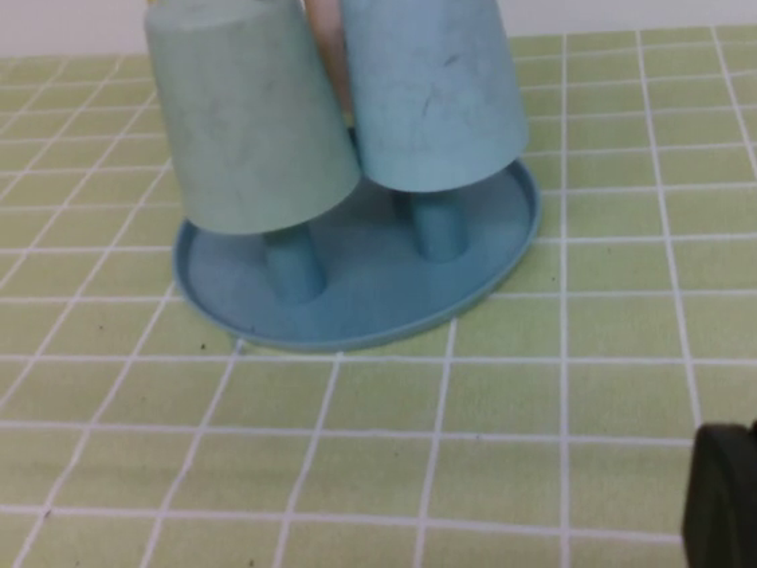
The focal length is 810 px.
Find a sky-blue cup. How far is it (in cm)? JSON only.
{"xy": [427, 65], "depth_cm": 30.8}
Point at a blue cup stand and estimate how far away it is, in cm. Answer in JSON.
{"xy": [377, 306], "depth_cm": 38.5}
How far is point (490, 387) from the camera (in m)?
0.347
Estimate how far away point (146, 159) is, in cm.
52.7
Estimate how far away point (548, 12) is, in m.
0.576
